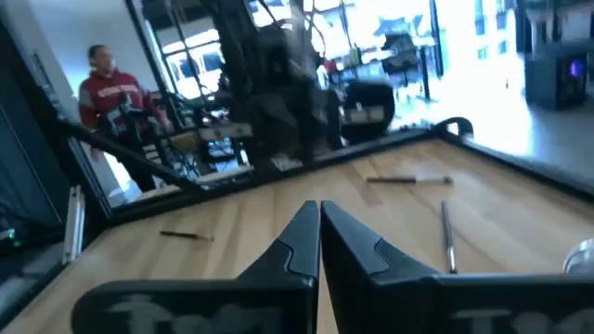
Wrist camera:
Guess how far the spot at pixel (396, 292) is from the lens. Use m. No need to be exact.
0.05 meters
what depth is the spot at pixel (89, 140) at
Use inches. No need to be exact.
23 inches
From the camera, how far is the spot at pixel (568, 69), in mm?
2570 millimeters
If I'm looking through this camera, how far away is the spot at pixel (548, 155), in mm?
2055 millimeters
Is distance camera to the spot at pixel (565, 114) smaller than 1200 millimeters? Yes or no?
no
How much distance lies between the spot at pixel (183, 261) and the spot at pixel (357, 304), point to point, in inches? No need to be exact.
17 inches
